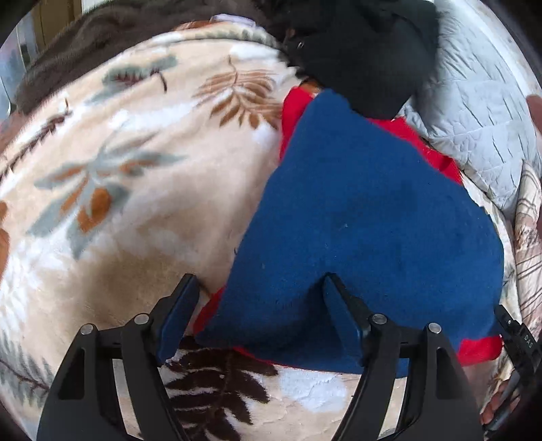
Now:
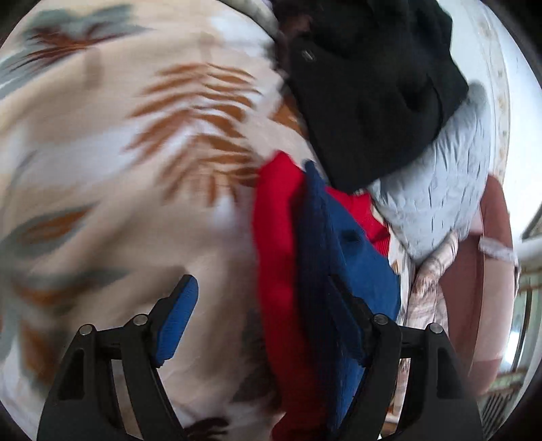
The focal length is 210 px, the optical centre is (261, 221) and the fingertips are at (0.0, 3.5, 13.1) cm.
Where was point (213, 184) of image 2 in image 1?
[255, 118]
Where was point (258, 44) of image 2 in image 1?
[271, 56]
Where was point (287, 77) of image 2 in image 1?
[301, 69]
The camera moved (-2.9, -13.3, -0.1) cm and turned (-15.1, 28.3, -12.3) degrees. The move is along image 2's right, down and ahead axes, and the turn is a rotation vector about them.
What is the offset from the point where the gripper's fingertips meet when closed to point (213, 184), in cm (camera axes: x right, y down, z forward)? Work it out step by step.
In image 1: (255, 118)
Lens distortion: too large to triangulate
Estimated depth: about 14.3 cm
Right of the camera: about -3.4 cm
Down from the camera: about -2.6 cm
Offset = (right, down, depth) - fingertips = (-3.4, -2.6, 14.3) - (0.0, 3.5, 13.1) = (-3.4, -6.1, 1.2) cm
Between the fingers? no
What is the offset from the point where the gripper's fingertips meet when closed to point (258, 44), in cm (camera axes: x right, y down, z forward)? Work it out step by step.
In image 1: (271, 56)
Lens distortion: too large to triangulate
Estimated depth: about 18.8 cm
Right of the camera: about -0.3 cm
Down from the camera: about -21.6 cm
Offset = (right, down, depth) - fingertips = (-0.3, -21.6, 18.8) - (0.0, 3.5, 13.1) = (-0.3, -25.1, 5.7) cm
Between the fingers? no
